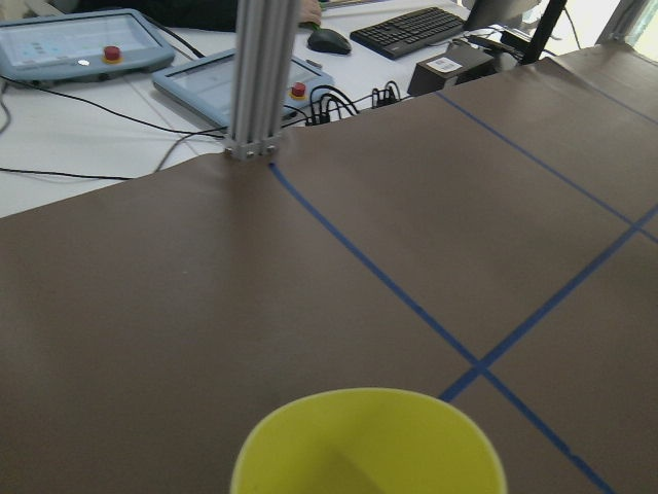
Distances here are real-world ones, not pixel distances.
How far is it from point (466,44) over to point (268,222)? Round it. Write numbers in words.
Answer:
Eighty-seven centimetres
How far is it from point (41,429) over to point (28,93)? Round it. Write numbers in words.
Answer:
Sixty-seven centimetres
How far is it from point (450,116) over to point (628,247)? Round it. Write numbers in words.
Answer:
Thirty-four centimetres
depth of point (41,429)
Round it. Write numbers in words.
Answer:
Thirty-five centimetres
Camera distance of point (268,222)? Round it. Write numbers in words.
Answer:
Fifty-five centimetres
